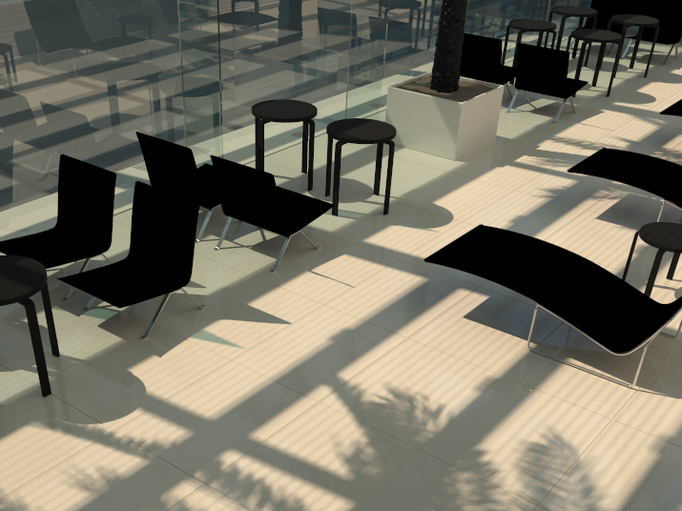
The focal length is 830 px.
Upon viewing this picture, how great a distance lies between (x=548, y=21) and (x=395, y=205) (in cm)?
707

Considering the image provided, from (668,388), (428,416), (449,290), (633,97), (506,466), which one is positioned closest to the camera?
(506,466)

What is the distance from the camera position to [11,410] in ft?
17.7

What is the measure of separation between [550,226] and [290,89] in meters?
3.47

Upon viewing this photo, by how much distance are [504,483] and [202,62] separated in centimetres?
527

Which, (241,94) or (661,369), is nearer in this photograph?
(661,369)

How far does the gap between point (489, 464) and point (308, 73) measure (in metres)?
6.34

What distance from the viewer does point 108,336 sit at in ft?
20.7

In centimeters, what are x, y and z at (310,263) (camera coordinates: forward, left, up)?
(762, 28, -8)

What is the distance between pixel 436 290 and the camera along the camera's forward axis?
7260 millimetres

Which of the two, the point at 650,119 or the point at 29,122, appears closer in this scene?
the point at 29,122

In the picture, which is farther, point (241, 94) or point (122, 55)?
point (241, 94)

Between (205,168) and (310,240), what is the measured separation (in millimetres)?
1608

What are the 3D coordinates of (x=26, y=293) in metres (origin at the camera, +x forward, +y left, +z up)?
(5.27, 2.01, -0.23)

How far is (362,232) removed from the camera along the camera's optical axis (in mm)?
8284

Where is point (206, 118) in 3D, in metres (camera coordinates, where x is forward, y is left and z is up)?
(8.67, 1.34, 1.33)

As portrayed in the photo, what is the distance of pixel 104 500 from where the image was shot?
4.63 metres

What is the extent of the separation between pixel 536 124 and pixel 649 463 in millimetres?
7062

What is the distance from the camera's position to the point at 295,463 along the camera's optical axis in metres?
5.04

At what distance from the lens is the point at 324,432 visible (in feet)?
17.6

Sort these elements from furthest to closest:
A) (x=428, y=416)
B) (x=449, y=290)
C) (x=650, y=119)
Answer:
(x=650, y=119)
(x=449, y=290)
(x=428, y=416)

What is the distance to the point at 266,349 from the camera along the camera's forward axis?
6256 millimetres

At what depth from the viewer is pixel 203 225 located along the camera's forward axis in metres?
7.95
